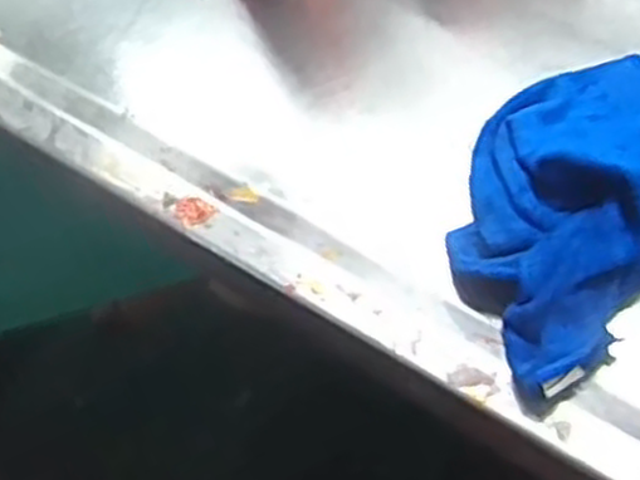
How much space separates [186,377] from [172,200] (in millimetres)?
753

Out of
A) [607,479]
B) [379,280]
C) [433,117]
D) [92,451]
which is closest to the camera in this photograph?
[607,479]

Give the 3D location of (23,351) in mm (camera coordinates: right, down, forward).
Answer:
(-380, 146, 1299)

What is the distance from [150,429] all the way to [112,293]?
433 millimetres

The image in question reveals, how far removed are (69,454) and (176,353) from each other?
6.98 inches

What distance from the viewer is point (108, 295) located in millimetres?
845

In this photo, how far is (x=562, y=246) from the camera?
18.26 inches

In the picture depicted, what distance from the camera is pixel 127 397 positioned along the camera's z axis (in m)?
1.256

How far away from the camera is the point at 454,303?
489mm

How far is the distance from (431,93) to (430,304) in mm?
139

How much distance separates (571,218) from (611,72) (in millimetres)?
109

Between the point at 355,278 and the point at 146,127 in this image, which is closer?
the point at 355,278

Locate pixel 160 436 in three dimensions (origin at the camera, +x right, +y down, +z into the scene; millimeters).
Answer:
(-197, 247, 1229)

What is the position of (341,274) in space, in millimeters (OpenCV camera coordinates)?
(11, 18, 499)

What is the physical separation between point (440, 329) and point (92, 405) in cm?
87.0

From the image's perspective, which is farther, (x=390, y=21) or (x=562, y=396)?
(x=390, y=21)

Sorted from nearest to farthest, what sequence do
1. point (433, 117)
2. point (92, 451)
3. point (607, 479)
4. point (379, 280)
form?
point (607, 479) < point (379, 280) < point (433, 117) < point (92, 451)

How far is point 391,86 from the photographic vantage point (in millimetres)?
569

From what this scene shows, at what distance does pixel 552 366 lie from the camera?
0.440m

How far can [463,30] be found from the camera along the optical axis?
1.916 feet

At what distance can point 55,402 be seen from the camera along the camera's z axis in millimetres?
1273

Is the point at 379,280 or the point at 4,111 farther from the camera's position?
the point at 4,111

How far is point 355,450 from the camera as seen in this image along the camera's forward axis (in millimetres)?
1193
